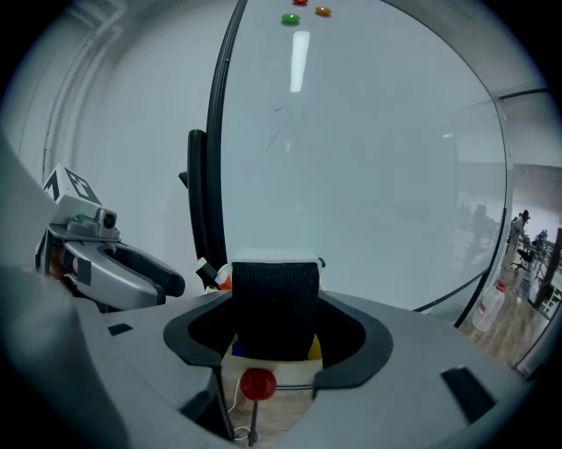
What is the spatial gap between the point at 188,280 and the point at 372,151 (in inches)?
12.84

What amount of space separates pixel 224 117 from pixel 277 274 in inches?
6.88

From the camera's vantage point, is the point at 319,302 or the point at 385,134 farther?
the point at 385,134

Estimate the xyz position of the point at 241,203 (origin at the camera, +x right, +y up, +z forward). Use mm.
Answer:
(-44, 24, 148)

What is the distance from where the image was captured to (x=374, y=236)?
150 millimetres

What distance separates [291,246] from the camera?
6.18 inches

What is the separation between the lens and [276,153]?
13.3cm

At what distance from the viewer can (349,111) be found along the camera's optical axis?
0.116 m

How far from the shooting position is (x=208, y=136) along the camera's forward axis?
0.126m

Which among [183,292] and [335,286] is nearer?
[183,292]

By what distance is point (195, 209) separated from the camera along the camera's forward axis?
14.0cm

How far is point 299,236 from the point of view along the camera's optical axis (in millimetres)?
154

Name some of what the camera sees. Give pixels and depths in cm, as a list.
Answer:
- black eraser [274,294]: 7.8 cm

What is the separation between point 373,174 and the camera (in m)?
0.133

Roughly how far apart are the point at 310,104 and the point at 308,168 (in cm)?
7.7

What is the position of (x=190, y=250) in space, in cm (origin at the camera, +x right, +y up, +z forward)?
(-13.1, -3.9, 17.3)

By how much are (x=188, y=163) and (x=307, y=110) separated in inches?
5.83

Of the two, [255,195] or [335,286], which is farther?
[335,286]
